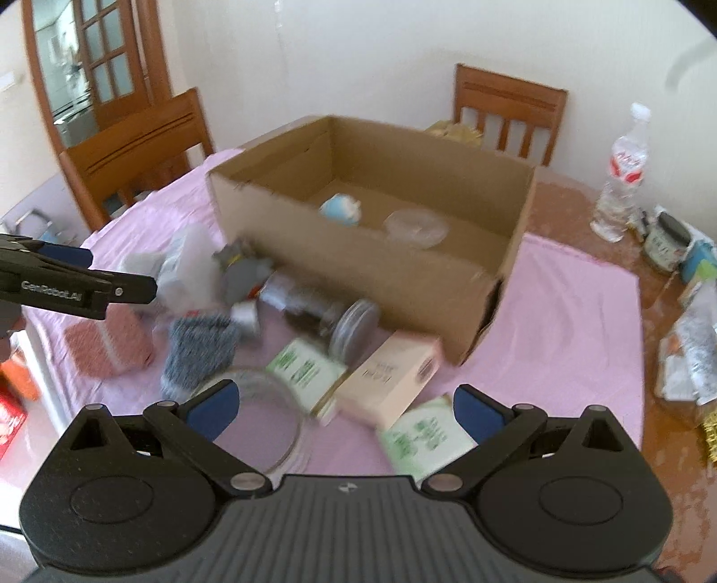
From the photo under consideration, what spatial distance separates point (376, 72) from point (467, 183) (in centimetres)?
100.7

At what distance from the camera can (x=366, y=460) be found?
0.216m

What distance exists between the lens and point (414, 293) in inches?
9.10

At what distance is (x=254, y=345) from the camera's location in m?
0.278

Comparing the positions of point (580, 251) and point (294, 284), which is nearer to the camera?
point (294, 284)

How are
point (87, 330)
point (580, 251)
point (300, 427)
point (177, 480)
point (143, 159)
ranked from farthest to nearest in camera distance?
point (143, 159) → point (580, 251) → point (87, 330) → point (300, 427) → point (177, 480)

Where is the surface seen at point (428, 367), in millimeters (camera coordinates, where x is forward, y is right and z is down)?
(235, 59, 43)

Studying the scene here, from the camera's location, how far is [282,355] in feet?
0.845

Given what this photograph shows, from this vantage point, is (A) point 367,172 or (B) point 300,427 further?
(A) point 367,172

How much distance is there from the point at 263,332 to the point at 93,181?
0.613 m

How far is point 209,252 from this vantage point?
1.014ft

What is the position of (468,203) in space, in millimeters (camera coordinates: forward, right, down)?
(381, 151, -129)

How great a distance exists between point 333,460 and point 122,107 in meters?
2.448

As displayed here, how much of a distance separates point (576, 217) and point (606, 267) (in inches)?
5.04

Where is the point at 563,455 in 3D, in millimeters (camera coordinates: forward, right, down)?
(57, 48, 32)

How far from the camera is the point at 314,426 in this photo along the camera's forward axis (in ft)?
0.772

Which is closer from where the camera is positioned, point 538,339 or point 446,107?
point 538,339

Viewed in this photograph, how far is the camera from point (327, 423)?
0.236m

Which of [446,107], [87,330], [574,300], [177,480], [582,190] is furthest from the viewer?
[446,107]

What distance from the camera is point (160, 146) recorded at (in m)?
0.660

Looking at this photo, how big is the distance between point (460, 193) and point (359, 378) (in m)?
0.274

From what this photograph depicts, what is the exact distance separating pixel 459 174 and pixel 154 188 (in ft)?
2.331

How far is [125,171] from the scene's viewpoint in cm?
60.6
